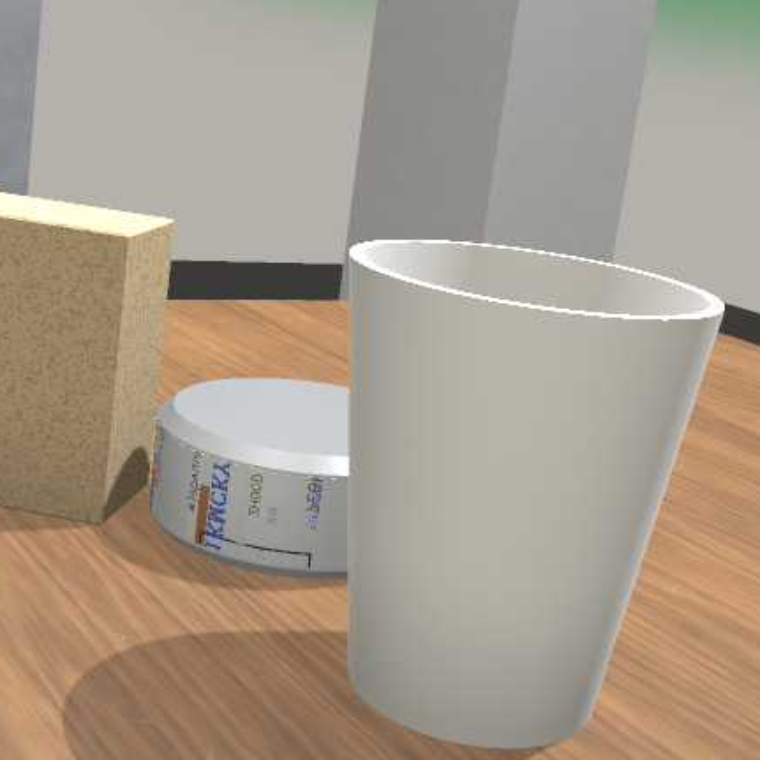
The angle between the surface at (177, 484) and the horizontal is 90°.
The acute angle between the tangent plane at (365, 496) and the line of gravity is 7°.
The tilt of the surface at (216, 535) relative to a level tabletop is 90°.
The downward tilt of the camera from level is 14°.
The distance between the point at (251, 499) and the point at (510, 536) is 4.1 inches.
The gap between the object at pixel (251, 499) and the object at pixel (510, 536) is 1.0 inches.
